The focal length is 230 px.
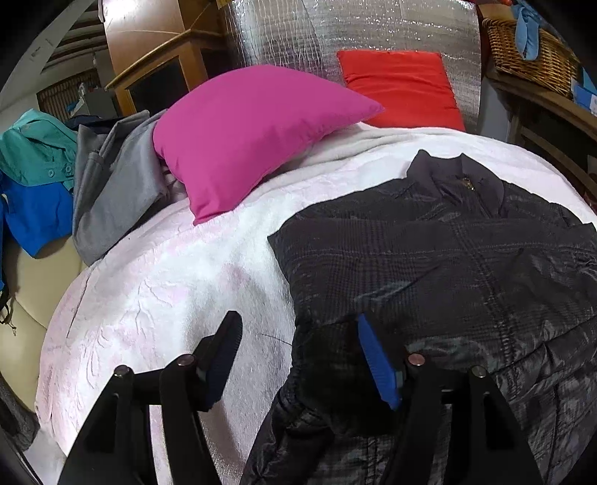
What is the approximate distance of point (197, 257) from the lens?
10.63 inches

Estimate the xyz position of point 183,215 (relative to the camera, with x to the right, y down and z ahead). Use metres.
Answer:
(-0.204, -0.072, 0.368)

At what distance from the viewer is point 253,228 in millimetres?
291

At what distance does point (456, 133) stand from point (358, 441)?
67.9 cm

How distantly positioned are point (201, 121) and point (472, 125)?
1.009m

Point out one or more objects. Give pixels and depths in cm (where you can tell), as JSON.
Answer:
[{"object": "magenta pillow", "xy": [253, 126], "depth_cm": 30.6}, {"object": "black quilted jacket", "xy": [448, 269], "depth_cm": 14.4}, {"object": "wicker basket", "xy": [505, 51]}, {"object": "white bedspread", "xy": [156, 299], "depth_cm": 23.6}, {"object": "red cushion", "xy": [399, 88], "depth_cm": 52.8}]

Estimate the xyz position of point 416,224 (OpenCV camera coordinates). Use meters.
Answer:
(0.115, -0.031, 0.200)

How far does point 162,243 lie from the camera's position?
30.1cm

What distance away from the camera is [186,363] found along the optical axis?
0.068 metres

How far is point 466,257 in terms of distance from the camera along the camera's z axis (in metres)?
0.152

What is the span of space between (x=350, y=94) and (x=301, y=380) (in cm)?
44.8

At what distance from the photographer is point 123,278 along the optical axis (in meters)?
0.281

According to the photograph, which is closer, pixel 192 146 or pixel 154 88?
pixel 192 146

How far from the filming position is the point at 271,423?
0.107 m

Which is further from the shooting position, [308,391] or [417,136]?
[417,136]

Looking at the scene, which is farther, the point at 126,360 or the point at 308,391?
the point at 126,360

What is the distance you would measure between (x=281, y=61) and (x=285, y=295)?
34.95 inches

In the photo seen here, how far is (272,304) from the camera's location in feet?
0.674
